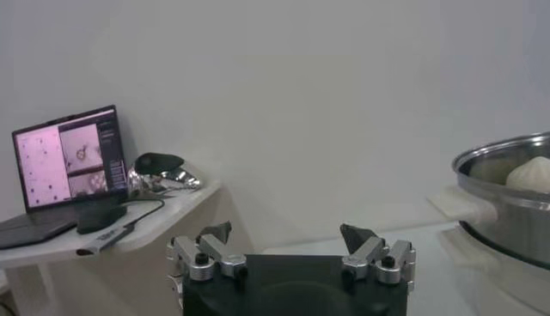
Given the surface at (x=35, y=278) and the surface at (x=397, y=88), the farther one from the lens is the surface at (x=35, y=278).
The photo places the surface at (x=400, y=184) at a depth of 68.2 cm.
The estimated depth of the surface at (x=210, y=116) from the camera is 73.6 cm.
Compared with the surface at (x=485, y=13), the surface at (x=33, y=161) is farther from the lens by 23.0 cm.
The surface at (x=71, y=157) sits 79.3 cm from the camera.
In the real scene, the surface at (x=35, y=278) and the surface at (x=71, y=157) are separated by 46.2 cm, point to point.
